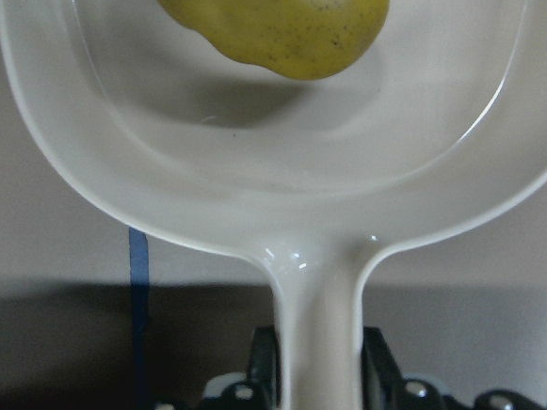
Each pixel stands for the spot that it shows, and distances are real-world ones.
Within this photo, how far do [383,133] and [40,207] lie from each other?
0.183 meters

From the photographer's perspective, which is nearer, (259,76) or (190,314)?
(259,76)

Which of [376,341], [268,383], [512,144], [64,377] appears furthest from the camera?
[64,377]

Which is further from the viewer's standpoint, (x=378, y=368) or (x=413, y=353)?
(x=413, y=353)

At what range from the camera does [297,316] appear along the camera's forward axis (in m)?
0.154

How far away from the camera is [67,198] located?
0.768ft

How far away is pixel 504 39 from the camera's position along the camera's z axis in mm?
203

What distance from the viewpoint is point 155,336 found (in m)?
0.249

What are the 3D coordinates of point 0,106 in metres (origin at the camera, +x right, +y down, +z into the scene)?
(-0.139, -0.050, 0.225)

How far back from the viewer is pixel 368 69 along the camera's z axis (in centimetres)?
21.1

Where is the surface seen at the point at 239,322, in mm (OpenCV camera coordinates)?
(-19, 65, 245)

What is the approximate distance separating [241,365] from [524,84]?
8.05 inches

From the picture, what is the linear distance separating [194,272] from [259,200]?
0.211 ft

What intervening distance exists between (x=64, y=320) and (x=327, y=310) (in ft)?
0.551

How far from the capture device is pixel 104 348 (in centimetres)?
25.2

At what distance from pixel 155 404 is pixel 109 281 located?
0.150m

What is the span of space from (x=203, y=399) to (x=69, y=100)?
0.457 feet

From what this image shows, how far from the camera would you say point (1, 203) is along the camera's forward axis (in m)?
0.236

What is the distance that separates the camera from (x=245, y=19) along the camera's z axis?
0.172 m

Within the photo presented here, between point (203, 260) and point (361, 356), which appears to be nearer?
point (361, 356)

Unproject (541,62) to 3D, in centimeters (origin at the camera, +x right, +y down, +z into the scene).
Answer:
(11.8, -6.3, 18.7)

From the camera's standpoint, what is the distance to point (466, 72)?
210 mm

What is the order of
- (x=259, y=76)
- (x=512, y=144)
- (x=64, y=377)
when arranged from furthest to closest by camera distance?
(x=64, y=377) > (x=259, y=76) > (x=512, y=144)
